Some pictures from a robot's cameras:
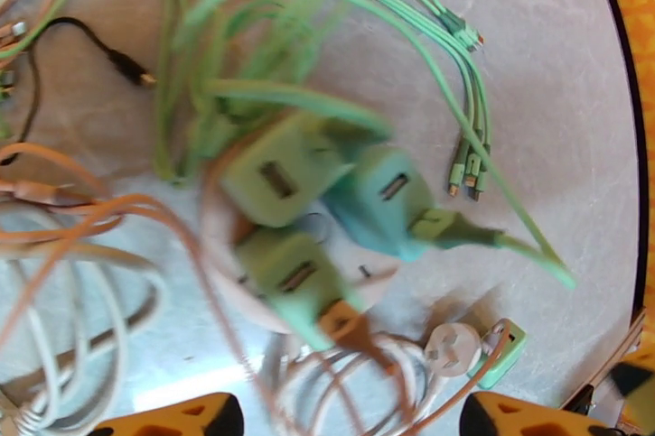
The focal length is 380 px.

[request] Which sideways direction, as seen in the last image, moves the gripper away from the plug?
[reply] Left
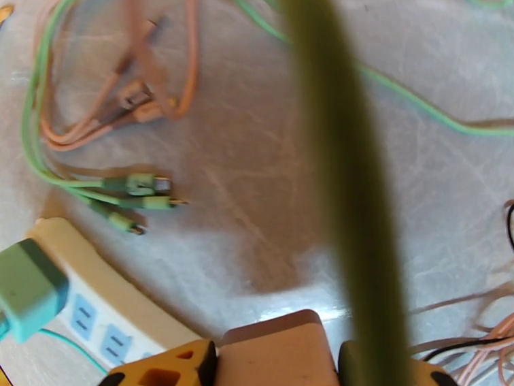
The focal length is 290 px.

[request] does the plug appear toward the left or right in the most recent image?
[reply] Left
